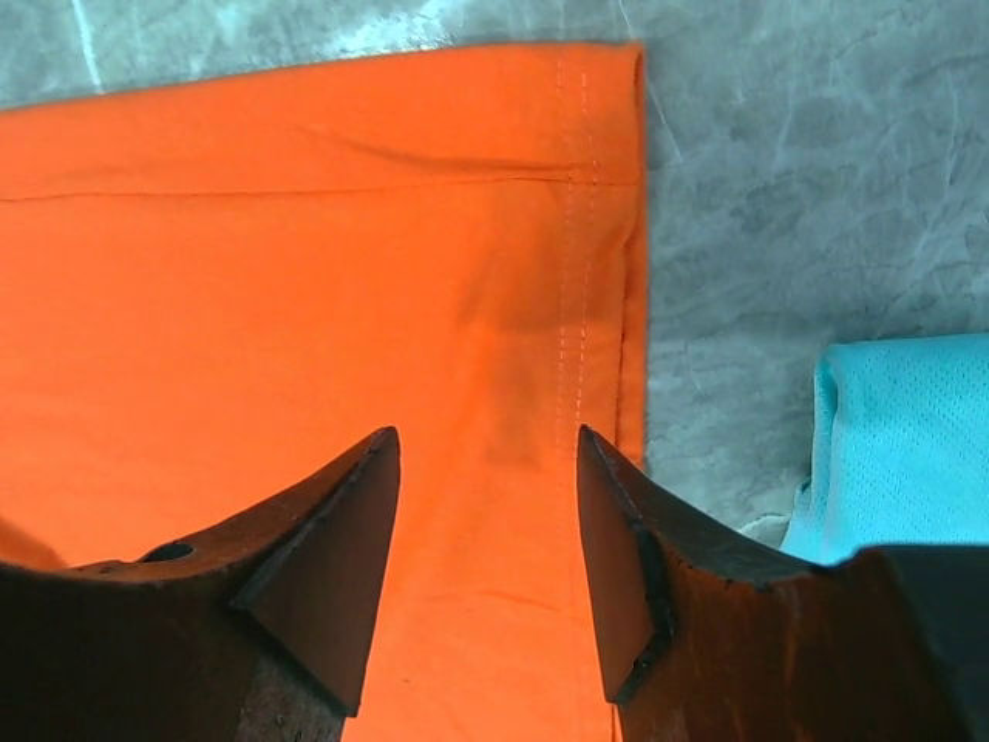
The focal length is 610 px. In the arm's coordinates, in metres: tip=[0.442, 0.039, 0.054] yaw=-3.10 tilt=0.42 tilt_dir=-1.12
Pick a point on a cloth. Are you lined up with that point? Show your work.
Cloth: pixel (901, 405)
Where the gripper would land: (513, 369)
Gap right in the picture: about 0.097 m
Gap up in the picture: about 0.010 m, after correcting for the viewing angle (in raw pixels, the point is below the landing spot)
Picture right, in the arm's axes = (cos(yaw), sin(yaw)) = (cos(-3.10), sin(-3.10)) = (-0.999, -0.042)
Picture up, in the arm's axes = (-sin(yaw), cos(yaw)) = (0.042, -0.999)
Move = gap right * picture right + gap up * picture up = 0.097 * (-0.999, -0.042) + 0.010 * (0.042, -0.999) = (-0.096, -0.014) m
Goal = tip + move = (0.442, 0.039) + (-0.096, -0.014) = (0.346, 0.025) m
Distance to move = sqrt((-0.096)^2 + (-0.014)^2) = 0.097 m
Lined up (within 0.02 m)? 0.097 >= 0.02, so no
